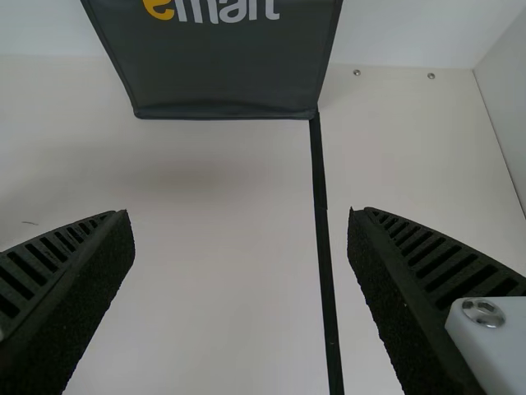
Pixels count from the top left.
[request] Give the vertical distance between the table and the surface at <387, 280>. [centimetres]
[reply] Relative to the table, the height of the surface at <387, 280> is 34.9 centimetres.
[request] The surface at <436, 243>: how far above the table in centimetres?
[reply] Relative to the table, the height of the surface at <436, 243> is 34.9 centimetres.
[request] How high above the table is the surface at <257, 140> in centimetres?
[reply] The surface at <257, 140> is 0.0 centimetres above the table.
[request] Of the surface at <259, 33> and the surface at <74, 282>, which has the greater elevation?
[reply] The one that's higher is the surface at <74, 282>.
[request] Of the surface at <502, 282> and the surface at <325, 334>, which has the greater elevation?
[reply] The one that's higher is the surface at <502, 282>.
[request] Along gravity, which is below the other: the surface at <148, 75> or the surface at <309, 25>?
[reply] The one that's lower is the surface at <148, 75>.
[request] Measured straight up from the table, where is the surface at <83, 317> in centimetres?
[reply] Relative to the table, the height of the surface at <83, 317> is 34.3 centimetres.
